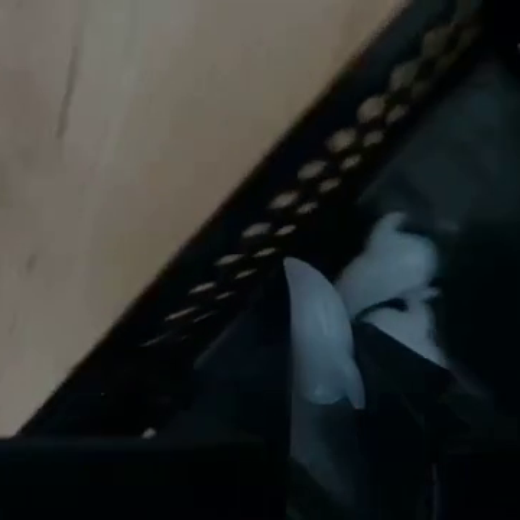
What is the length of the white trinket at its widest or tallest, whichever is longer?
[A] 0.006 metres
[B] 0.028 metres
[C] 0.013 metres
[D] 0.057 metres
[B] 0.028 metres

For my lab report, what is the width of the white trinket?
[A] 0.024 metres
[B] 0.013 metres
[B] 0.013 metres

